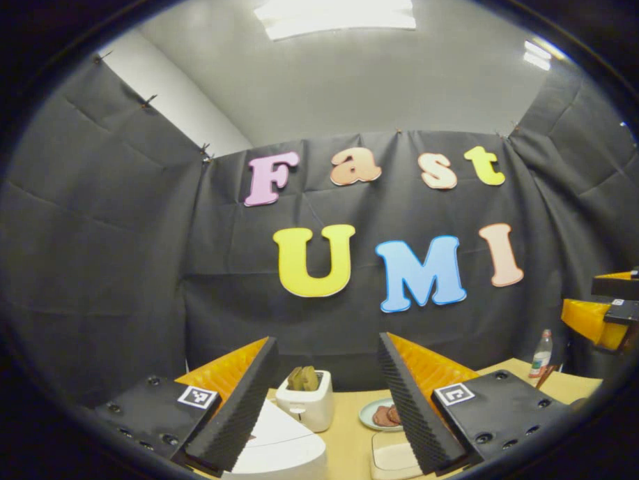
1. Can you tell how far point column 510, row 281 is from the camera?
666 mm
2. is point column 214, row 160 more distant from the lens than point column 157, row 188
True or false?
true
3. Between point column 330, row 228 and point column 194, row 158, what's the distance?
1031 mm
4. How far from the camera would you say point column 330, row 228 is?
939 mm
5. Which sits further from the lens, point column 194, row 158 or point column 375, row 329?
point column 194, row 158
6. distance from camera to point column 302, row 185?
1062 mm
